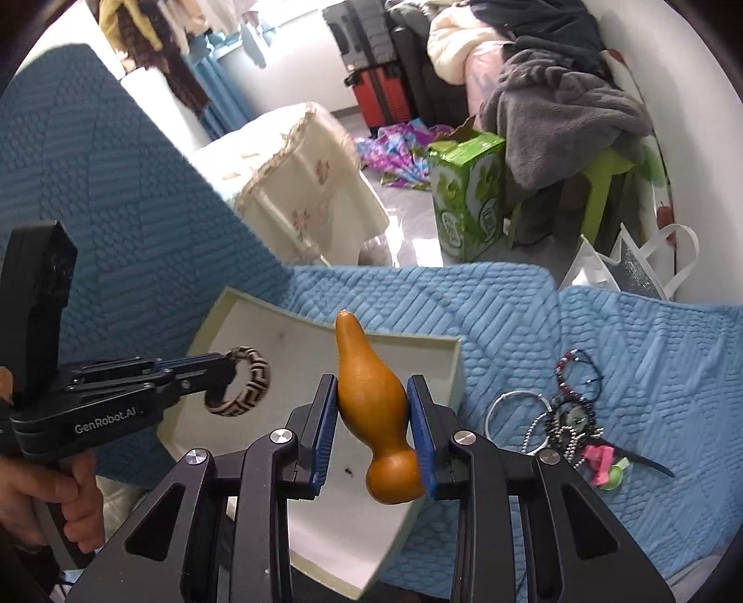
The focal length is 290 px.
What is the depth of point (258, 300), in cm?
24.8
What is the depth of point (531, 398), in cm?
22.4
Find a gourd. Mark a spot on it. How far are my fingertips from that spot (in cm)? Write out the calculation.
Where the fingertips would meet: pixel (371, 387), depth ≈ 12.9 cm
Gourd: pixel (371, 394), depth ≈ 10.3 cm
Forward = object depth − fingertip depth = 10.3 − 12.9 = -2.6 cm
Right of the fingertips ≈ 0.0 cm
Down from the fingertips ≈ -0.5 cm
Straight-line distance = √(forward² + right² + down²) = √((-2.6)² + 0.0² + (-0.5)²) = 2.6 cm
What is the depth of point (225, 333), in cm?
27.9
